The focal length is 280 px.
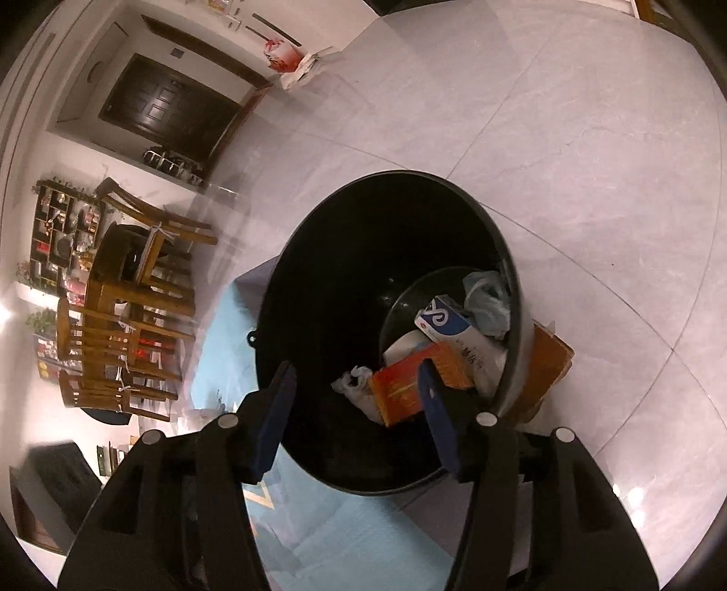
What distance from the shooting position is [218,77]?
265.3cm

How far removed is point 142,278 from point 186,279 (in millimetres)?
434

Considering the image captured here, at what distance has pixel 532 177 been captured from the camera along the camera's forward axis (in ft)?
1.46

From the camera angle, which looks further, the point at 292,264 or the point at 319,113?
the point at 319,113

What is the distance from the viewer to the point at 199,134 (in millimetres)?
3030

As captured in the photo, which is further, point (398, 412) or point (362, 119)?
point (362, 119)

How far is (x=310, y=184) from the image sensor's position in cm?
97.4

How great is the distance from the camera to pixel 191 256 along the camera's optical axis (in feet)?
6.58

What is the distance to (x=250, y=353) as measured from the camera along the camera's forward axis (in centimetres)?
31.3

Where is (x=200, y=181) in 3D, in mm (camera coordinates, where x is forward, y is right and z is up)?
(2677, -1875, 1341)

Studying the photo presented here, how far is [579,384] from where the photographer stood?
12.59 inches

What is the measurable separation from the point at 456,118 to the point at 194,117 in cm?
402.0

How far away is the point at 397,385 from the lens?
0.782 ft

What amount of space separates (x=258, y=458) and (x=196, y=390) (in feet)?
1.53

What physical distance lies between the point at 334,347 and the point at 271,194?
1104mm

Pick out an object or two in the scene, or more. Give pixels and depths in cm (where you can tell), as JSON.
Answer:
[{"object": "clear crumpled plastic bag", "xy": [486, 296]}, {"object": "black trash bin", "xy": [364, 255], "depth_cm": 27.9}, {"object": "red-orange box", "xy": [402, 389]}, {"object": "pale tiled floor", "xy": [568, 150], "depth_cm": 39.5}]

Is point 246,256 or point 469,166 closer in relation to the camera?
point 469,166

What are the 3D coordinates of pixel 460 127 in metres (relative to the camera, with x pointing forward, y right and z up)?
(0.591, 0.254, 0.432)
